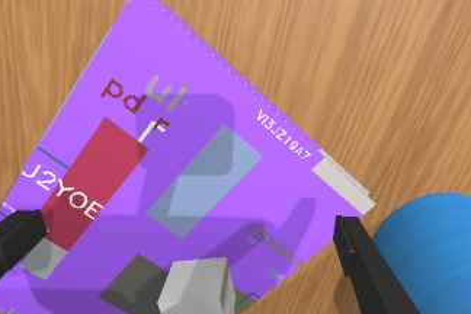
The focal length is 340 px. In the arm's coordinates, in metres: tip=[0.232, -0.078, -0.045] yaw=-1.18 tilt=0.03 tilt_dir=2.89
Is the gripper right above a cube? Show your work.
Cube: at (198, 301)
Where the gripper would land: (208, 175)
Offset right in the image: about -0.003 m
Offset up in the image: about -0.052 m
Image right, in the arm's axes = (cos(yaw), sin(yaw)) = (cos(-1.18), sin(-1.18)) = (0.381, -0.925)
Image up, in the arm's axes = (-sin(yaw), cos(yaw)) = (0.925, 0.381)
Move = offset right * image right + offset up * image up = -0.003 * (0.381, -0.925) + (-0.052) * (0.925, 0.381) = (-0.049, -0.017) m
New position = tip + move = (0.232, -0.078) + (-0.049, -0.017) = (0.183, -0.095) m
Length of the move = sqrt((-0.049)^2 + (-0.017)^2) = 0.052 m
Lined up (within 0.02 m)? 0.052 >= 0.02, so no
